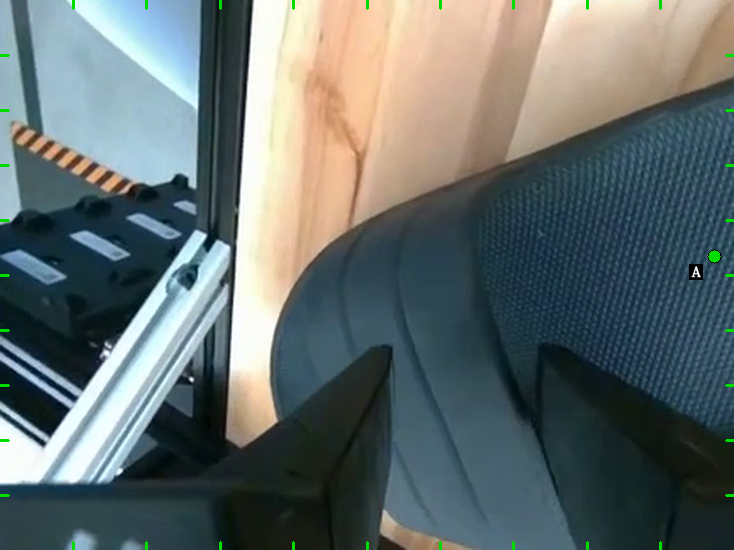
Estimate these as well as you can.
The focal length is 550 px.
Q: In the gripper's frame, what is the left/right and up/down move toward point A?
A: Shift 44 mm to the right and 23 mm up.
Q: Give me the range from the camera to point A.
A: About 101 mm.
